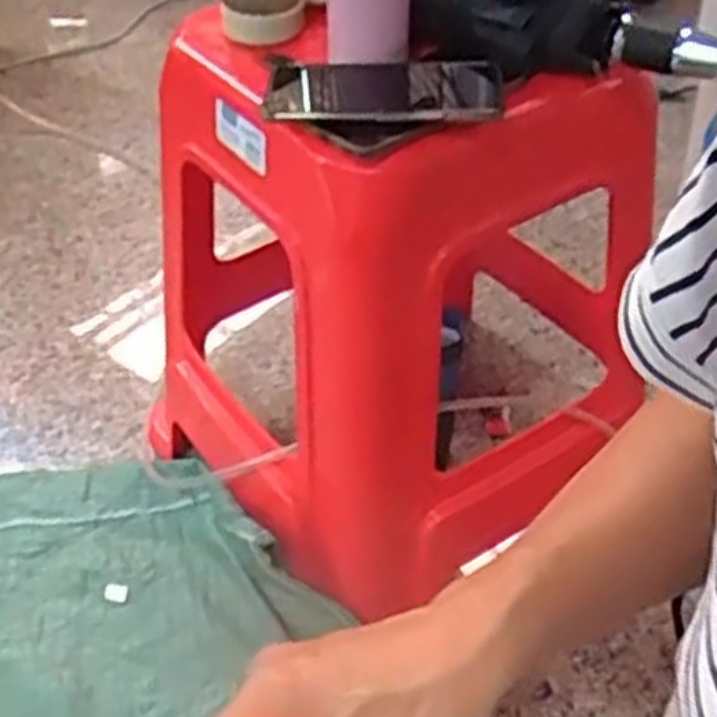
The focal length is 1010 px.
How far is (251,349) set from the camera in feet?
3.928

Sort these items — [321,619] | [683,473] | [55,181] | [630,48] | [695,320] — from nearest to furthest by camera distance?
[695,320] → [683,473] → [630,48] → [321,619] → [55,181]

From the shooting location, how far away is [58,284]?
1287 millimetres

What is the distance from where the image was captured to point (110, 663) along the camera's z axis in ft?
3.040

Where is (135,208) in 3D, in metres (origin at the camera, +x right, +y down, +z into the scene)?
(-0.307, -0.206, 1.373)

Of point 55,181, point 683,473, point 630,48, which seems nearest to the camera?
point 683,473

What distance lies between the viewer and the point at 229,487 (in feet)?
2.972

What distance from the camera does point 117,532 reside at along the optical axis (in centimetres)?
101.7

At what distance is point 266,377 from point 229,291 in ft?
0.510

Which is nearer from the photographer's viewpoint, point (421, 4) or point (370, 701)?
point (370, 701)

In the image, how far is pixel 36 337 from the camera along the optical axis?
4.009 feet

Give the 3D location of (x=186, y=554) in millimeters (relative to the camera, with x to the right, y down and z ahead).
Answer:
(-169, 192, 997)

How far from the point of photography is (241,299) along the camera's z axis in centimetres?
105.1

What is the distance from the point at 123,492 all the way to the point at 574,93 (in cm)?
60.5

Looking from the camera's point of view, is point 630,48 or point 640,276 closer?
point 640,276

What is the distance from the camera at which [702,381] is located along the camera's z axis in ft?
1.215

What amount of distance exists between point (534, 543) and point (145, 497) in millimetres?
688

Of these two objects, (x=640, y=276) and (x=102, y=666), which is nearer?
(x=640, y=276)

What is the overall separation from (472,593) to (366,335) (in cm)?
35.7

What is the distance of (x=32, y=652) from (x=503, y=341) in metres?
0.617

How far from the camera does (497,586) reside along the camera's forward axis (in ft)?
1.302

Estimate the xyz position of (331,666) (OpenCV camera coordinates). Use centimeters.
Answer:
(-1.0, 11.2, 37.5)

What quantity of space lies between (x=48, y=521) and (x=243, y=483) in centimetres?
25.8
